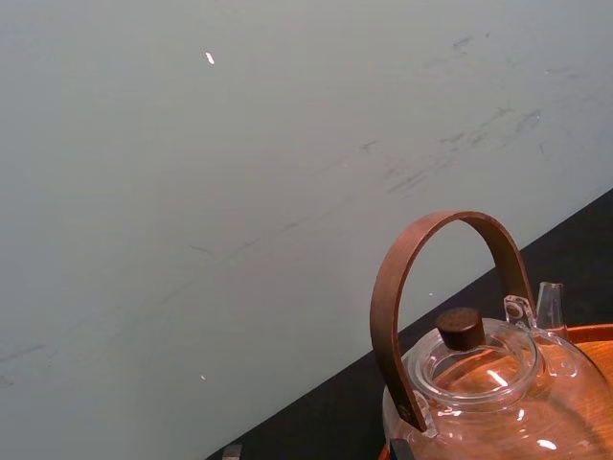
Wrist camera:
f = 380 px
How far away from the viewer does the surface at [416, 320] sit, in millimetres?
Roughly 455 millimetres
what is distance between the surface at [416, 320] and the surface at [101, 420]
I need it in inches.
Roughly 14.2 inches
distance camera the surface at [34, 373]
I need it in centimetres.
Roughly 36.8 centimetres
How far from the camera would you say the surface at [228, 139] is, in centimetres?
Roughly 37.7 centimetres
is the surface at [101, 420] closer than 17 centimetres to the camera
No
